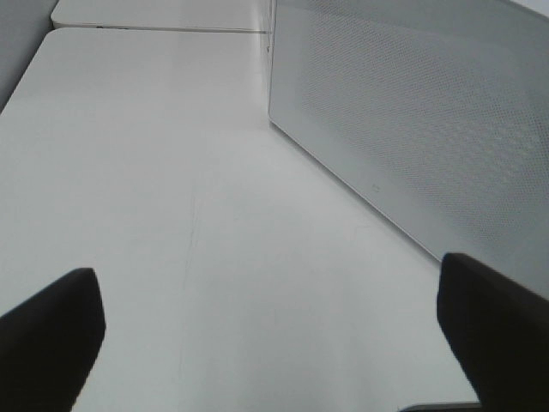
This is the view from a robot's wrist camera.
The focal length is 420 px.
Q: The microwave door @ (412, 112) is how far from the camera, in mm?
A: That's 359 mm.
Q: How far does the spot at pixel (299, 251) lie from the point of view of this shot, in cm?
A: Roughly 42.4 cm from the viewpoint.
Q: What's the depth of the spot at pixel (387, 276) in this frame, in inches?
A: It's roughly 16.1 in from the lens.
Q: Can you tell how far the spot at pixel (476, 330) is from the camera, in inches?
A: 4.1 in or so.
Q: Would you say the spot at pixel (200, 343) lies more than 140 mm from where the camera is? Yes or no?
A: Yes
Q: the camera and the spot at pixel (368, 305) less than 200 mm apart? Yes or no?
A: No
